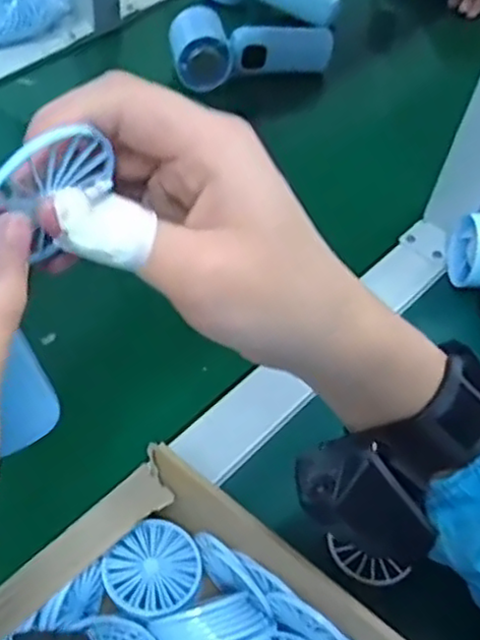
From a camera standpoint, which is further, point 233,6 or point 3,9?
point 233,6

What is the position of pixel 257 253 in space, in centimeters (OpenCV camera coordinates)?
(0.5, -2.0, 21.9)

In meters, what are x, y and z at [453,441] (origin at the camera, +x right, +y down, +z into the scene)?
(0.083, 0.049, 0.269)

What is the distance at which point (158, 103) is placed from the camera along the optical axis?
0.21m

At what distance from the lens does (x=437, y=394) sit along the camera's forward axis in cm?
26.7

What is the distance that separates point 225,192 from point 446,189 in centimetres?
37.9

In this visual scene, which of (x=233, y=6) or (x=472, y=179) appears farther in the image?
(x=233, y=6)

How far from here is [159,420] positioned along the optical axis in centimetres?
33.7

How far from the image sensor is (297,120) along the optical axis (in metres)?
0.76

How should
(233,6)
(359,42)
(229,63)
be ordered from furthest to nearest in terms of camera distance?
(359,42)
(233,6)
(229,63)

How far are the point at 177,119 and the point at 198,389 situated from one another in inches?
6.30

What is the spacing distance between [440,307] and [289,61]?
30.1 centimetres

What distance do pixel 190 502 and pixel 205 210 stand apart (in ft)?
0.56

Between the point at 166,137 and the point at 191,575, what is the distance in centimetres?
22.3

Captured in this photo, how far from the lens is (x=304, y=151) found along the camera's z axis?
2.537 ft

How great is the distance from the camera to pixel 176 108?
20.9 centimetres

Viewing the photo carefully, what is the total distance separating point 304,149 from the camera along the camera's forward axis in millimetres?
771

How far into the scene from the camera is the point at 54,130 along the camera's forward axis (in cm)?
19.4

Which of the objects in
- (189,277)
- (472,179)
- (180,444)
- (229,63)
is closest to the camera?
(189,277)

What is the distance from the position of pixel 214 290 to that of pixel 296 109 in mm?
581

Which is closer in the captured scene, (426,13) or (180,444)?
(180,444)

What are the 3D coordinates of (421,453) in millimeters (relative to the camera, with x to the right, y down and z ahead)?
(75, 57, 283)

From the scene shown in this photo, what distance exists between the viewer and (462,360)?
272 millimetres
